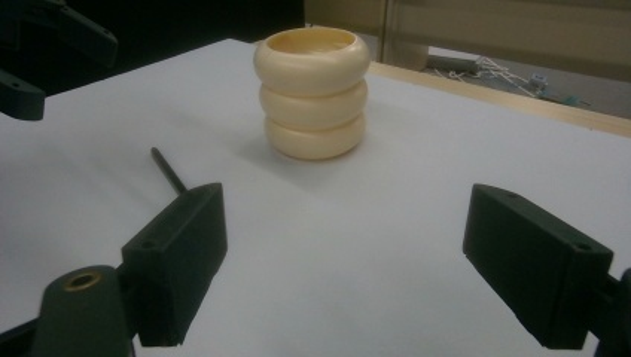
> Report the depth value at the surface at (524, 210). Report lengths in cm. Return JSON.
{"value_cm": 8.0}
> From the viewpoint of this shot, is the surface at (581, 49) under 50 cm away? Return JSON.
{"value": false}
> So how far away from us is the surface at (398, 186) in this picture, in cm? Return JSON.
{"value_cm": 27.7}
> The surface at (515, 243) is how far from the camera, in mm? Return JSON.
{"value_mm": 80}
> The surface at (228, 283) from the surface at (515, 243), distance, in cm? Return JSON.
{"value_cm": 17.6}
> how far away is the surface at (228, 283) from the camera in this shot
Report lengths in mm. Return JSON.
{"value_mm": 210}
